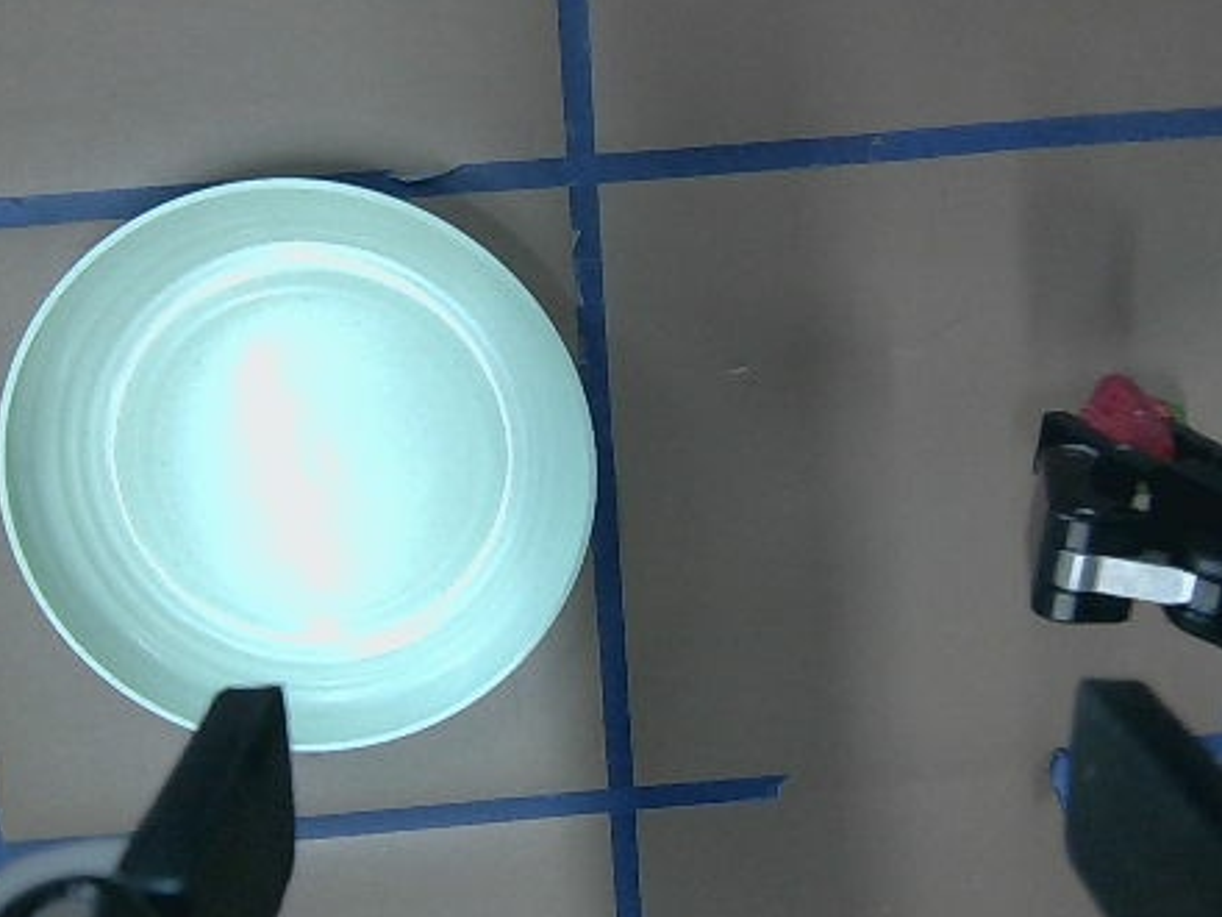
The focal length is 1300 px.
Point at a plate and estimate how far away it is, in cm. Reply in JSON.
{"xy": [298, 465], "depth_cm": 45.0}
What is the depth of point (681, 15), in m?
0.425
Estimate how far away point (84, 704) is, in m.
0.474
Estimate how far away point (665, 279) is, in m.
0.447
